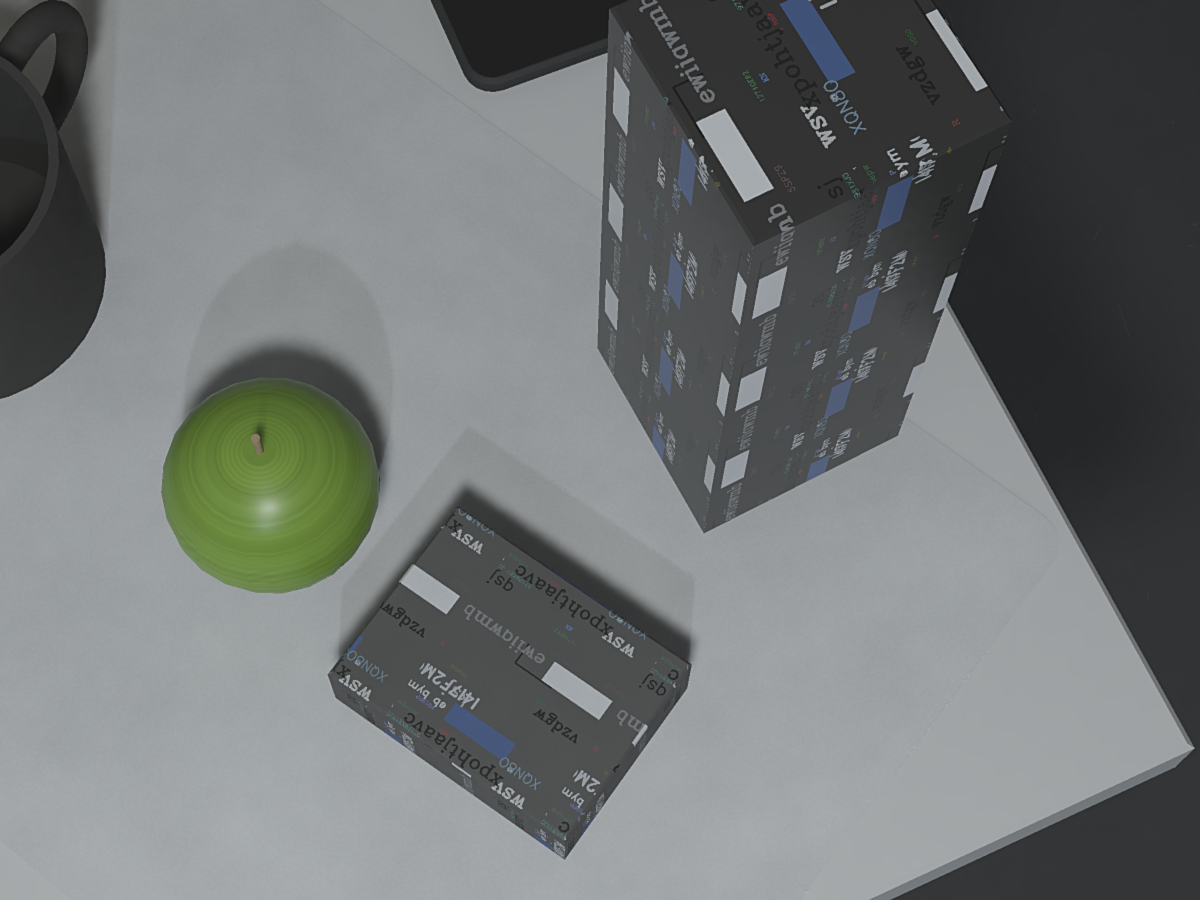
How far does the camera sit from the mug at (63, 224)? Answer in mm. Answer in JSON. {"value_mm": 719}
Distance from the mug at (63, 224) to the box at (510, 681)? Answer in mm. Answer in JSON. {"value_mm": 190}
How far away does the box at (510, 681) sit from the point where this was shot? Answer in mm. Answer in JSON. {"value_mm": 705}
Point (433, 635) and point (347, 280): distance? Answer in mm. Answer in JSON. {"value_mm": 134}
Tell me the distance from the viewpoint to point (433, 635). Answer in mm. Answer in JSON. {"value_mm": 709}
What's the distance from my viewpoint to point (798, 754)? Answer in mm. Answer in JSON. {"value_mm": 728}
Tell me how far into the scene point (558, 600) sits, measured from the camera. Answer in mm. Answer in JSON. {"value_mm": 714}
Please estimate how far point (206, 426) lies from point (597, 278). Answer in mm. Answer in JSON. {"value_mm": 147}
